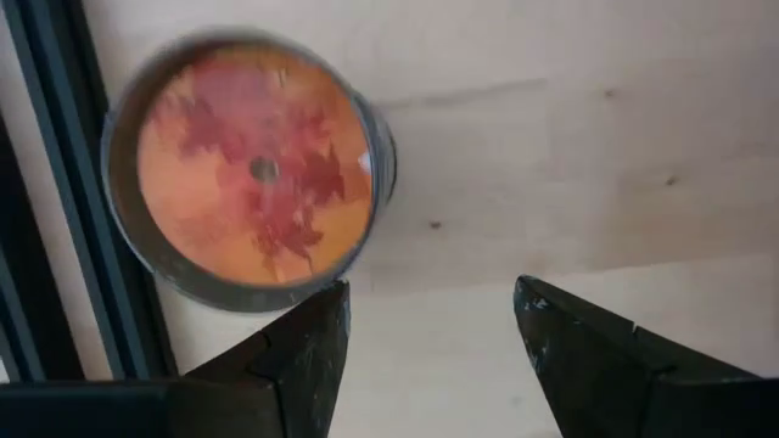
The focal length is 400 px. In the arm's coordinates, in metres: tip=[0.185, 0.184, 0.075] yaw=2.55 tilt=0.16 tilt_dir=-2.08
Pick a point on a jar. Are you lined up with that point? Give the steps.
Jar: pixel (250, 170)
Going straight down, the gripper lands at: (416, 227)
Offset right in the picture ≈ -0.053 m
Offset up in the picture ≈ 0.033 m
Picture right, in the arm's axes = (cos(yaw), sin(yaw)) = (cos(2.55), sin(2.55)) = (-0.830, 0.558)
Picture up, in the arm's axes = (-sin(yaw), cos(yaw)) = (-0.558, -0.830)
Move = offset right · picture right + offset up · picture up = -0.053 · (-0.830, 0.558) + 0.033 · (-0.558, -0.830) = (0.026, -0.057) m
Goal = tip + move = (0.185, 0.184) + (0.026, -0.057) = (0.211, 0.127) m
Distance to move = √(0.026² + (-0.057)²) = 0.063 m
Lined up (within 0.02 m)? 0.063 ≥ 0.02, so no
